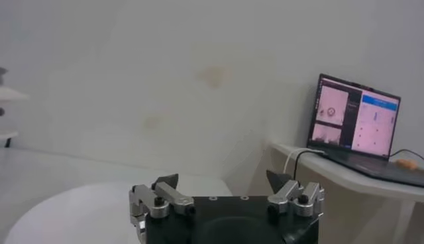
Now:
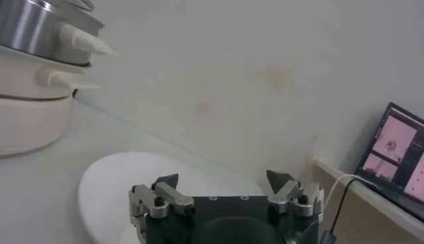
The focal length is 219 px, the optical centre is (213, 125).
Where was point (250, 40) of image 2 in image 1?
[178, 46]
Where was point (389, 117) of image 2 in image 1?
[323, 87]
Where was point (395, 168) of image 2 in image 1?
[339, 130]
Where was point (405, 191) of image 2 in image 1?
[353, 148]
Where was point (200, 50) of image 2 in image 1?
[131, 68]
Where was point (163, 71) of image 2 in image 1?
[100, 97]
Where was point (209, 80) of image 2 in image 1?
[148, 94]
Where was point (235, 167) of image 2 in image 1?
[198, 170]
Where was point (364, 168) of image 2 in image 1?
[313, 139]
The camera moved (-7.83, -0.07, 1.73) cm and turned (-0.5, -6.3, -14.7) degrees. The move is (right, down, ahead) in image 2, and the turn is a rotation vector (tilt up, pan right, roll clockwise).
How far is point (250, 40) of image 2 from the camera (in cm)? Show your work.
Same point in image 1: (178, 46)
Lens distortion: small
Corrected for the turn = (178, 46) rotated by (0.5, 6.3, 14.7) degrees = (223, 41)
Shift in x = 223 - 250 = -27 px
Pixels from centre = 223 - 213 = 10 px
Depth = (focal length * move right - pixels from centre * move ahead) / shift = (219 * (-7.83) - 10 * 1.73) / (-27) = (-1714.77 - 17.3) / (-27) = -1732.07 / (-27) = 64.2 cm
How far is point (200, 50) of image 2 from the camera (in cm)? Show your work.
Same point in image 1: (131, 68)
Lens distortion: small
Corrected for the turn = (131, 68) rotated by (0.5, 6.3, 14.7) degrees = (174, 52)
Shift in x = 174 - 200 = -26 px
Pixels from centre = 174 - 213 = -39 px
Depth = (focal length * move right - pixels from centre * move ahead) / shift = (219 * (-7.83) - (-39) * 1.73) / (-26) = (-1714.77 - (-67.47)) / (-26) = -1647.3 / (-26) = 63.4 cm
